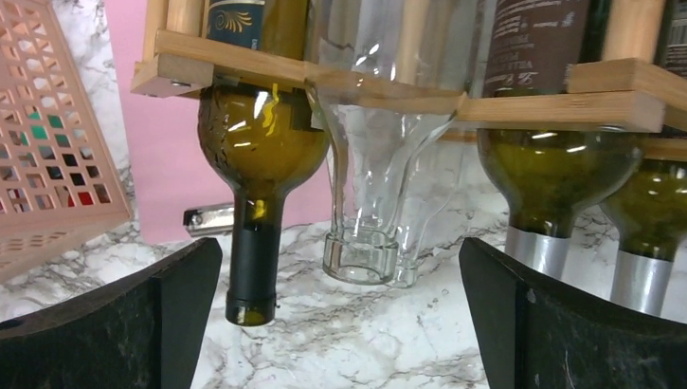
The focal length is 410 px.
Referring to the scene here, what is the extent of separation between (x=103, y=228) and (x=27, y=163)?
9.7cm

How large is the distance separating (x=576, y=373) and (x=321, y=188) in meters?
0.322

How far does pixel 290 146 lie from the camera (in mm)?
213

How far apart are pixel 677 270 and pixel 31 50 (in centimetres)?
63.0

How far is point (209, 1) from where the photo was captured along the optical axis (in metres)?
0.212

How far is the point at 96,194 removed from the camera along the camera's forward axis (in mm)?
416

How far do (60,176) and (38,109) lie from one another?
0.222 ft

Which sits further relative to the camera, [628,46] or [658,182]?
[658,182]

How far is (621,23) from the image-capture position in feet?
0.378

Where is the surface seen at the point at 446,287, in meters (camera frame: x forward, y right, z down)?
(0.361, 0.092, 0.083)

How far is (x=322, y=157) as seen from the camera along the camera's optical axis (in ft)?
0.757

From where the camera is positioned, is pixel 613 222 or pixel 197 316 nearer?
pixel 197 316

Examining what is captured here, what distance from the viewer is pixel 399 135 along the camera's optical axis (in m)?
0.152

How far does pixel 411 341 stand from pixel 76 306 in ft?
1.077

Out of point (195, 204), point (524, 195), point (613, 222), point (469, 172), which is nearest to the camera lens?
point (524, 195)

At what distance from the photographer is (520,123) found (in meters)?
0.143

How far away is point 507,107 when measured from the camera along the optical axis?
0.144 metres

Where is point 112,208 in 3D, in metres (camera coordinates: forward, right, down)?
(0.429, -0.239, 0.014)

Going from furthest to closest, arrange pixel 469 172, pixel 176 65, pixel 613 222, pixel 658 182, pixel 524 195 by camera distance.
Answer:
pixel 469 172 → pixel 613 222 → pixel 658 182 → pixel 524 195 → pixel 176 65

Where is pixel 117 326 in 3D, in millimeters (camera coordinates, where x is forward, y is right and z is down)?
(86, -47, 27)

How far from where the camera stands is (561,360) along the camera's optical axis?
3.02 inches

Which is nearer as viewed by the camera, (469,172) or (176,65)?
(176,65)

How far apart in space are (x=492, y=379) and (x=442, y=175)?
25.2 centimetres
